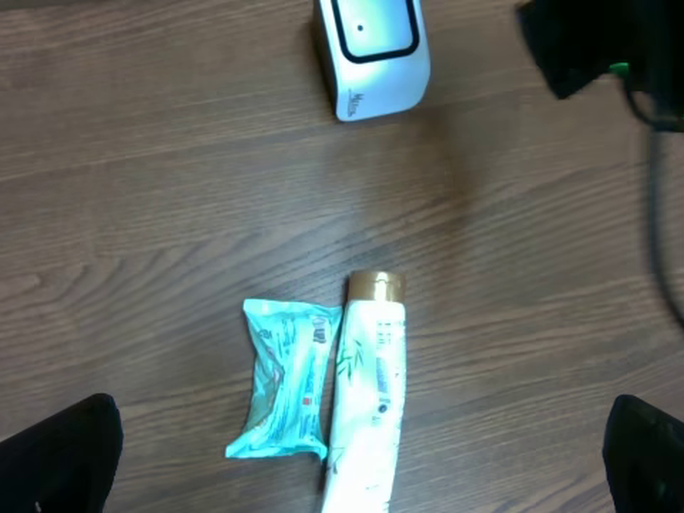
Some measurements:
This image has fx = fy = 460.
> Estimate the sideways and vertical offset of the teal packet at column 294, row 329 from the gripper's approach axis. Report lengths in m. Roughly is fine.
left by 0.05, then down by 0.15
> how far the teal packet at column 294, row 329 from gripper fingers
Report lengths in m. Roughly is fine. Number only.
0.29
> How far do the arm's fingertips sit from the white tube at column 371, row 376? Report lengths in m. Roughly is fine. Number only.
0.28
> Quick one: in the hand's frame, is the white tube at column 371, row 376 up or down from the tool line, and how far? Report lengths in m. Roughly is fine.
down by 0.17
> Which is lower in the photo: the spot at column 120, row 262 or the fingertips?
the fingertips
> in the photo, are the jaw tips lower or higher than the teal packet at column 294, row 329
lower
